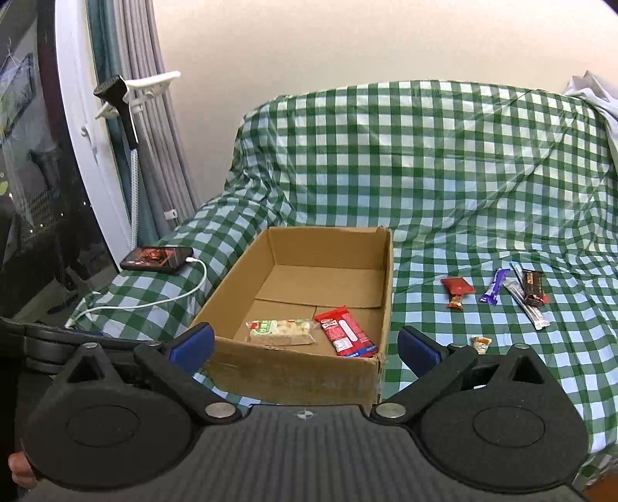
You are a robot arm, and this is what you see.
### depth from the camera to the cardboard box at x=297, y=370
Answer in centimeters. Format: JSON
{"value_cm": 35.0}

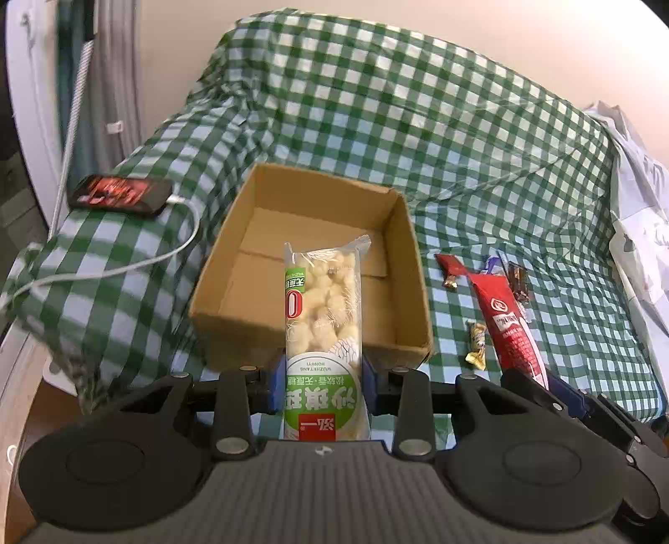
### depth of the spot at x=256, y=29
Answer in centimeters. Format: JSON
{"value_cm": 55.0}

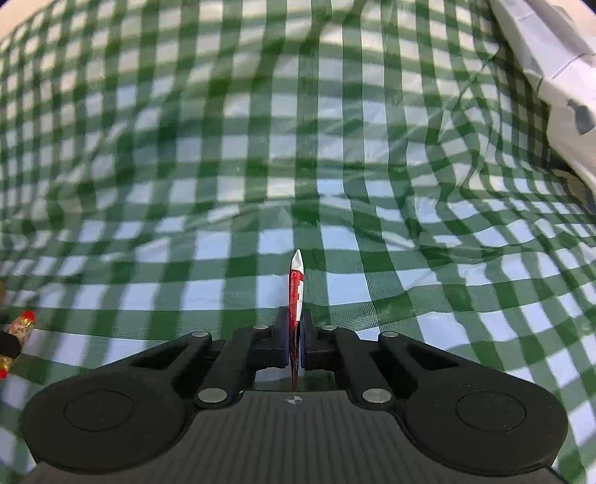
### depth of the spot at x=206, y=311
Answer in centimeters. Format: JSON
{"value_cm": 19.9}

